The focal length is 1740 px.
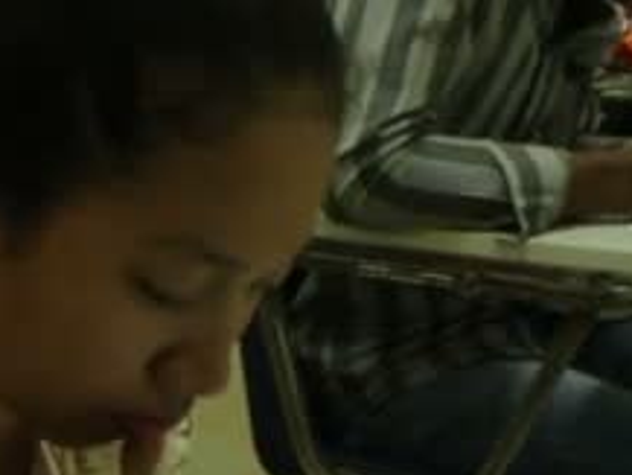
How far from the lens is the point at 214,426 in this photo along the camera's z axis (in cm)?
284

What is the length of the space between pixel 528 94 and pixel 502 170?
23cm

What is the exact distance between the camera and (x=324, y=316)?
5.35ft

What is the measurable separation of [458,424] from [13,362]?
83cm

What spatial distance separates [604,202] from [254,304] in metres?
0.78

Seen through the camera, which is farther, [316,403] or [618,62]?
[618,62]

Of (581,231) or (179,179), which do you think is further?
(581,231)

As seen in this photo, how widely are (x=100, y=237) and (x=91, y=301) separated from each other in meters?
0.03

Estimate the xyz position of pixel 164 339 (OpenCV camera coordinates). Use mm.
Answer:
(-64, 43, 739)

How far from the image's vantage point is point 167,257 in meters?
0.72

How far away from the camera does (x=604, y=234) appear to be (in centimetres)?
146

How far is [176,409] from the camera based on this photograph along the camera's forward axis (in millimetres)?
779

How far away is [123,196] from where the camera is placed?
2.37 feet

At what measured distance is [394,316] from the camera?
160 cm

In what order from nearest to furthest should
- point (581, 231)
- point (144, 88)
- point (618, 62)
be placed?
point (144, 88) → point (581, 231) → point (618, 62)

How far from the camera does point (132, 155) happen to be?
0.72 metres

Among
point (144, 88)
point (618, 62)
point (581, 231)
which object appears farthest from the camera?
point (618, 62)

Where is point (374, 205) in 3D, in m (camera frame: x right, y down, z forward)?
(0.05, -0.03, 1.49)

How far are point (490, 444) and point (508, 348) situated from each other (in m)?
0.11

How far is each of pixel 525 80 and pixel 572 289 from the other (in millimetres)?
307

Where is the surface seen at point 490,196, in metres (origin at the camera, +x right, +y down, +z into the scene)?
(0.15, -0.03, 1.48)

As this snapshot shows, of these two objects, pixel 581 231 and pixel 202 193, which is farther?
pixel 581 231

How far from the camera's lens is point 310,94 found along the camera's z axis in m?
0.75
